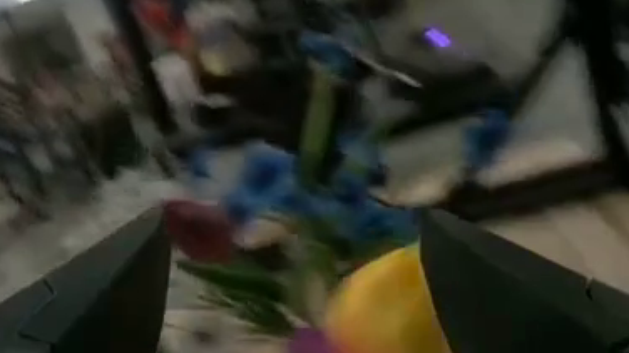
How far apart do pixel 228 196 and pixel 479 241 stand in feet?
0.753

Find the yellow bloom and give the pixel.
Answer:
(388, 325)

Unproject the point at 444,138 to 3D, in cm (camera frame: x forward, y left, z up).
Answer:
(108.9, -24.8, 7.7)

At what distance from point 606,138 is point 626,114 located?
1.57 inches

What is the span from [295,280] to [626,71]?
52.9 cm

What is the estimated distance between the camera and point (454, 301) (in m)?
0.097

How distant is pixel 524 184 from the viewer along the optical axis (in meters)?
0.795

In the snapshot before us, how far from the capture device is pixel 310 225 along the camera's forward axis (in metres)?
0.364

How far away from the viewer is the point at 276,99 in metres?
0.518

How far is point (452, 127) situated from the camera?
1.082 meters

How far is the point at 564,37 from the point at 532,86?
67 mm

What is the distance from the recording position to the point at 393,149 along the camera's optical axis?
1.092 metres

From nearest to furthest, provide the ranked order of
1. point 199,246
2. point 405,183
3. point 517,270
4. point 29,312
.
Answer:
point 29,312 < point 517,270 < point 199,246 < point 405,183

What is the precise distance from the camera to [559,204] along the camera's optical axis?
758 millimetres

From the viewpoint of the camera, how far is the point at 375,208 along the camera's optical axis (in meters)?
0.379

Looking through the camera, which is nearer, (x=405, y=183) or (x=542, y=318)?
(x=542, y=318)

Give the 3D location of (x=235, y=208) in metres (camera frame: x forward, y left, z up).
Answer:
(0.306, 0.046, -0.018)

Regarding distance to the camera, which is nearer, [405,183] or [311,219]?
[311,219]
